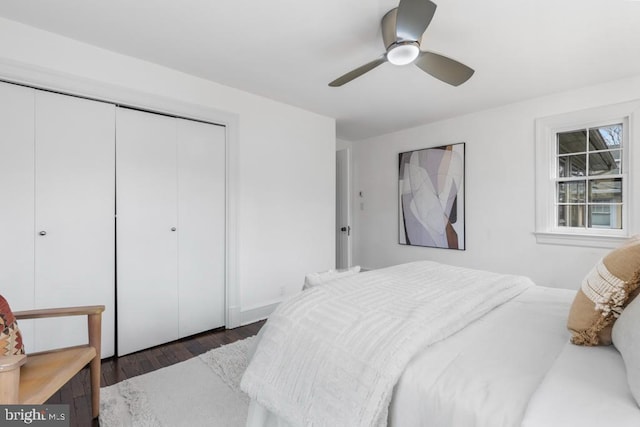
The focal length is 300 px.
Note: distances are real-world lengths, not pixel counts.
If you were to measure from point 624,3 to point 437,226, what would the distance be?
2.76 meters

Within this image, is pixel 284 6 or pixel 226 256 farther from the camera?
pixel 226 256

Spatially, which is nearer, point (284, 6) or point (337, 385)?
point (337, 385)

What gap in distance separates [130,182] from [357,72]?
6.67 ft

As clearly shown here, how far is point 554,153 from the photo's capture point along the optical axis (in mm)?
3273

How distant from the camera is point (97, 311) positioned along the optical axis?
5.58ft

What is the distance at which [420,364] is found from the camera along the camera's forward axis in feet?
3.38

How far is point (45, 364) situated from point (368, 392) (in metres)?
1.60

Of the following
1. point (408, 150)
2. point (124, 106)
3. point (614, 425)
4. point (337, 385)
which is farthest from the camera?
point (408, 150)

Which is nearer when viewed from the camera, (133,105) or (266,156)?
(133,105)

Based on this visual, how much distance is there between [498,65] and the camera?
2.55 meters

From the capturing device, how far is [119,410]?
5.78ft

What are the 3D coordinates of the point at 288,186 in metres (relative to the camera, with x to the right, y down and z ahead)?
(-0.38, -0.32, 3.55)

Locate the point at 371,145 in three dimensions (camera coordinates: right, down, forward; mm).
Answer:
(877, -1158, 5051)

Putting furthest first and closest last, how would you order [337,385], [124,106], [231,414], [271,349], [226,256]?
[226,256]
[124,106]
[231,414]
[271,349]
[337,385]

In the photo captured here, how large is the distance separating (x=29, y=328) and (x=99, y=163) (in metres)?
1.27

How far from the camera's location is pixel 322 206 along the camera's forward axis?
155 inches

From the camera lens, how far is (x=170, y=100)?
2631 millimetres

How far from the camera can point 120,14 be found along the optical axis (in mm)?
1910

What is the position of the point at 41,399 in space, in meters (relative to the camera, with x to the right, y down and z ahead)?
(-1.17, 0.78, 1.25)

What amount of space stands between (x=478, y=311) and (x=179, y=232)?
248 centimetres

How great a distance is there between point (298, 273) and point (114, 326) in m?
1.90

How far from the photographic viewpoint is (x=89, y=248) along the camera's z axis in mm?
2307
